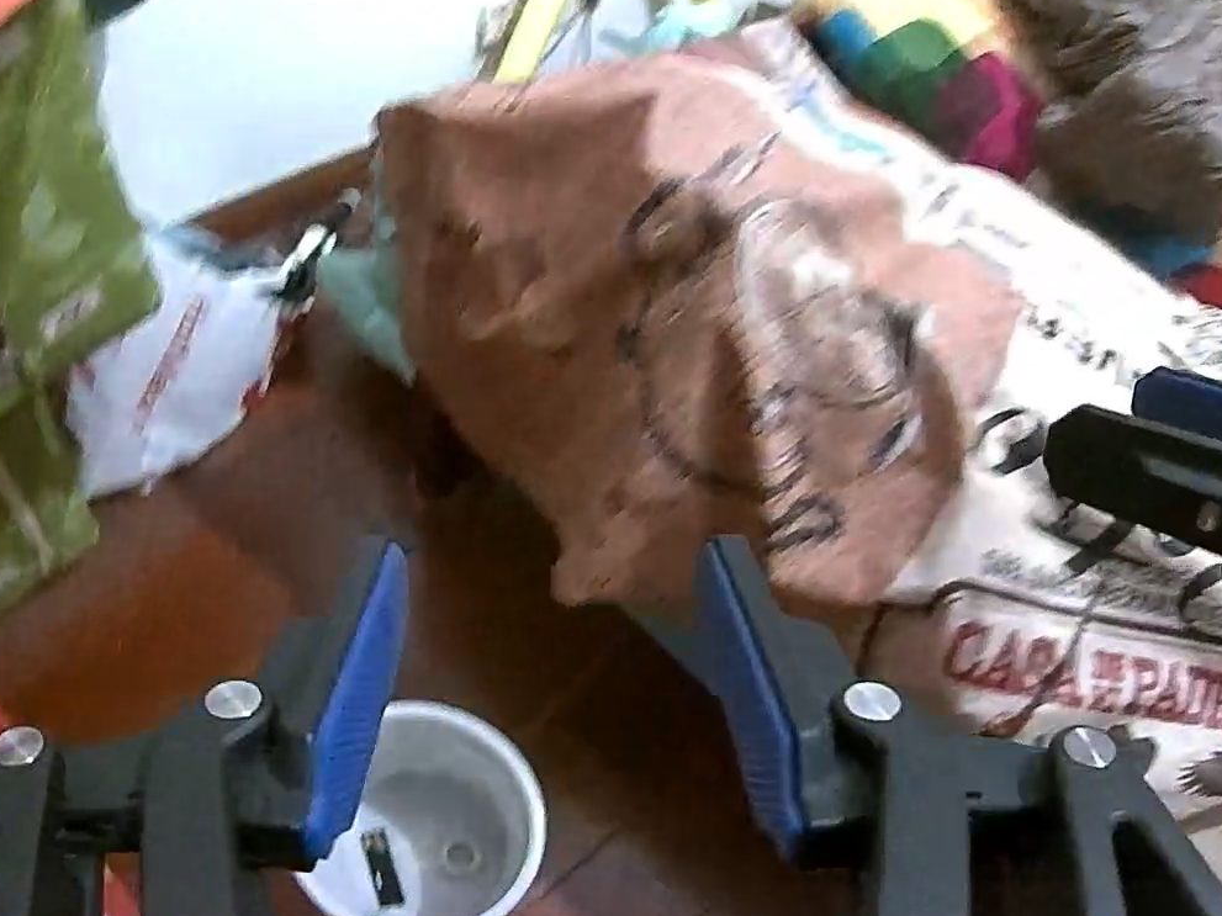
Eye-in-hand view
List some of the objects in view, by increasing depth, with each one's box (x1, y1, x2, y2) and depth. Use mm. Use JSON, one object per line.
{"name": "small black object", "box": [360, 828, 406, 910], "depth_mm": 572}
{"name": "white plastic bag", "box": [68, 234, 298, 499], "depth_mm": 773}

